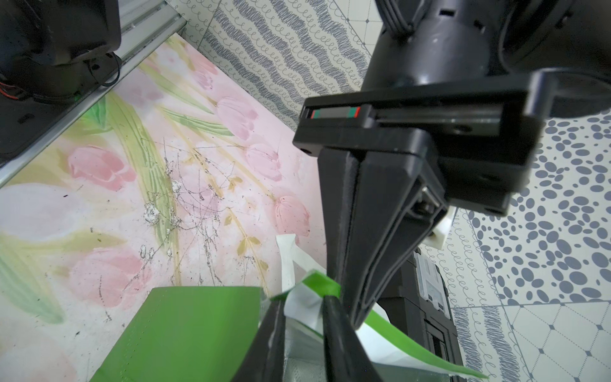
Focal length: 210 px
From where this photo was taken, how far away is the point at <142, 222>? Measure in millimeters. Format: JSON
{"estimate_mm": 287}
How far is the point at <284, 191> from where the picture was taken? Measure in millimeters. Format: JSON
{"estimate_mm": 495}
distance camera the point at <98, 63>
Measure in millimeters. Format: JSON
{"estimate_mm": 308}
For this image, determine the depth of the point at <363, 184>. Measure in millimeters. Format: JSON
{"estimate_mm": 86}
